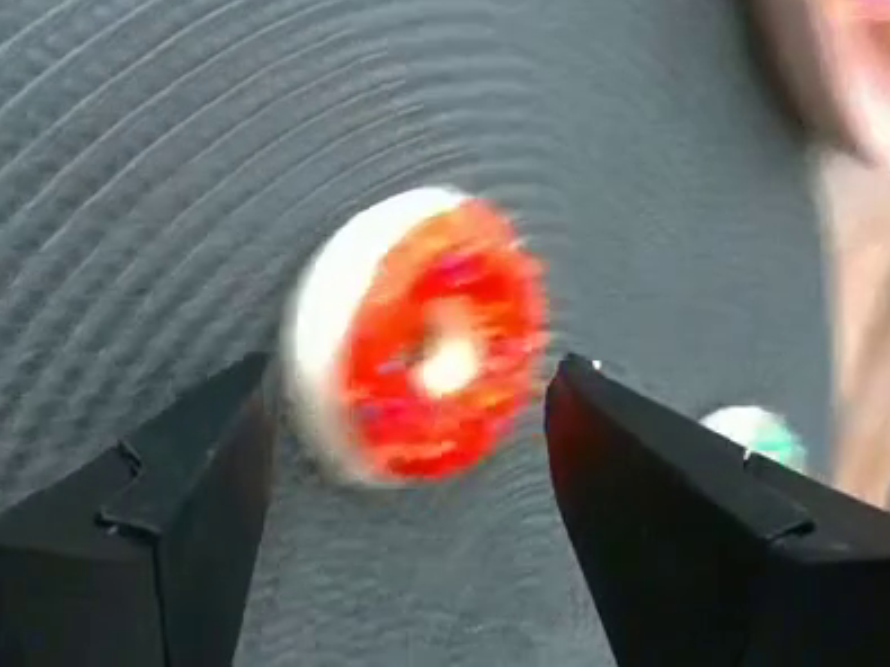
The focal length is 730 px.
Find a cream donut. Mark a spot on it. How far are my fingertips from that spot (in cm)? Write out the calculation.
Where the fingertips would meet: pixel (424, 397), depth ≈ 11.0 cm
Cream donut: pixel (413, 309), depth ≈ 11.3 cm
Forward = object depth - fingertip depth = 11.3 - 11.0 = 0.3 cm
Right of the fingertips ≈ -0.1 cm
Down from the fingertips ≈ -1.3 cm
Distance = sqrt(forward^2 + right^2 + down^2) = sqrt(0.3^2 + (-0.1)^2 + (-1.3)^2) = 1.3 cm
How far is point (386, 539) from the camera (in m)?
0.14
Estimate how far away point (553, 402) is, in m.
0.10
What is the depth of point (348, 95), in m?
0.12
